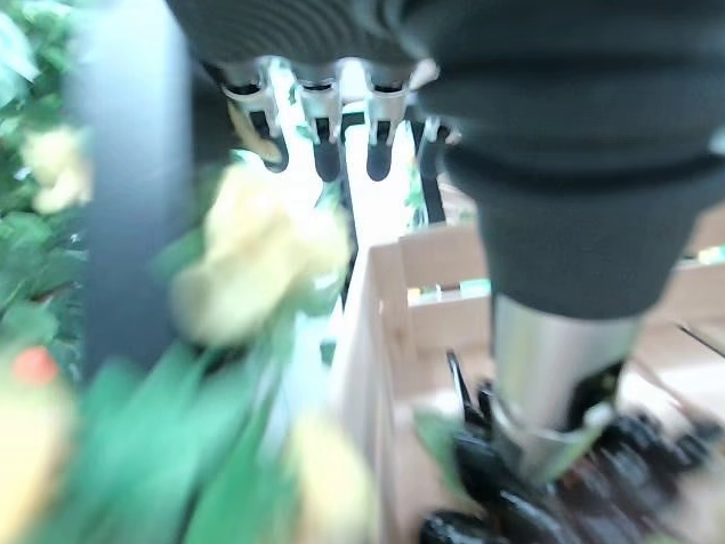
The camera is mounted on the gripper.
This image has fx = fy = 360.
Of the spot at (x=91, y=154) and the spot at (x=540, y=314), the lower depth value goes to the spot at (x=540, y=314).
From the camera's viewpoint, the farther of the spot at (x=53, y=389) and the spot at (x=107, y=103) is the spot at (x=107, y=103).
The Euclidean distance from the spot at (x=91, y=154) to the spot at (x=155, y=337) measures 6.1 centimeters.
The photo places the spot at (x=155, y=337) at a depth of 10.3 centimeters.
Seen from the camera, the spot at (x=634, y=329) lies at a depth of 10.4 centimeters.
